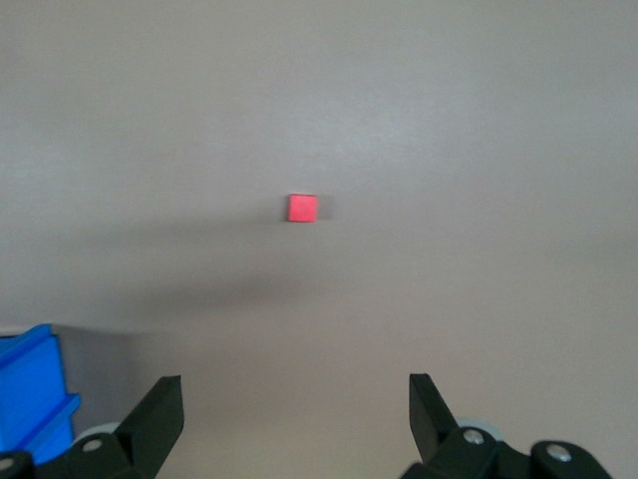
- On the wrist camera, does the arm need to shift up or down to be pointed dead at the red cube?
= up
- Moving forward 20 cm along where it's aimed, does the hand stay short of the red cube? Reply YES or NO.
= YES.
